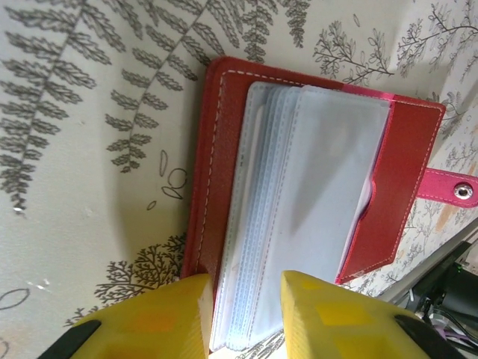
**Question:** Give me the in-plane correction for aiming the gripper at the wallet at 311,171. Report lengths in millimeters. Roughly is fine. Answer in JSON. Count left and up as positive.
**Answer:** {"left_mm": -21, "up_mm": 33}

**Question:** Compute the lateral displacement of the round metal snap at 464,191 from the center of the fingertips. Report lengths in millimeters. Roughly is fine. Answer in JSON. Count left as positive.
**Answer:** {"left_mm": -130}

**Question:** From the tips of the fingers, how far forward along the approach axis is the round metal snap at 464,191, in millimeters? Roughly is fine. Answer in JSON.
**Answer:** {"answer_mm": 82}

